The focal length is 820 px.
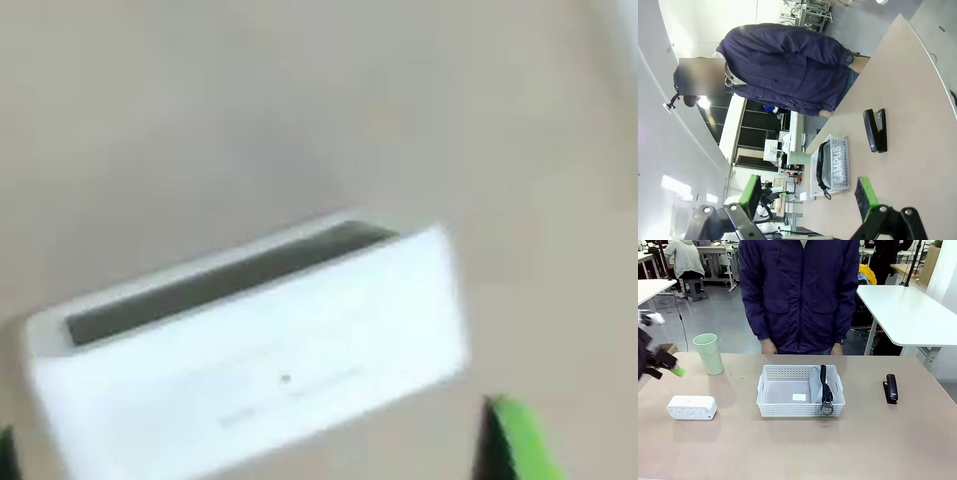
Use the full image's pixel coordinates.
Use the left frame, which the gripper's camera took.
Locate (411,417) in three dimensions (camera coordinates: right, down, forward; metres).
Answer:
(0.040, 0.074, 0.342)

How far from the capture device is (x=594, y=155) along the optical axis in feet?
1.206

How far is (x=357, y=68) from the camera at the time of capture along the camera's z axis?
319 mm

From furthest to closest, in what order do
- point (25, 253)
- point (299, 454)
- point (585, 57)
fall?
point (585, 57) → point (299, 454) → point (25, 253)

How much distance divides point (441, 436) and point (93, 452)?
171 millimetres

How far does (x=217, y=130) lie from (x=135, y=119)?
0.101ft

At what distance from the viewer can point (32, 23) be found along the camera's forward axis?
0.271 m

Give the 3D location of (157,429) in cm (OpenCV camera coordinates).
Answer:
(-4.5, 5.5, 23.0)

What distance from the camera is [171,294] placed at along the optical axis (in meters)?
0.266

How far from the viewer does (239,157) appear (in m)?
0.304

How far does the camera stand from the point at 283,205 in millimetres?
312

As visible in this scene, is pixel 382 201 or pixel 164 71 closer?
pixel 164 71

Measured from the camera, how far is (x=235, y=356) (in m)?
0.234

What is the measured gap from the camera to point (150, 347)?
0.226 m

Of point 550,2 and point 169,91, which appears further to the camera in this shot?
point 550,2

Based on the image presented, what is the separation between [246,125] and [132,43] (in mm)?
52

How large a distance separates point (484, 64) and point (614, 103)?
7.6 cm

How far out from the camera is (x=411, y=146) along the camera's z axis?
0.331 meters

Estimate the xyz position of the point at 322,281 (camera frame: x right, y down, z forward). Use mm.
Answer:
(2, 12, 242)

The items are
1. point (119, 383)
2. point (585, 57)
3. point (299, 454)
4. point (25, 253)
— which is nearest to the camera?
point (119, 383)

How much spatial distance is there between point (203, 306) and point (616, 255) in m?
0.224

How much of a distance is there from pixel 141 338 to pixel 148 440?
0.101ft

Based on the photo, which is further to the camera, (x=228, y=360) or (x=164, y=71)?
(x=164, y=71)
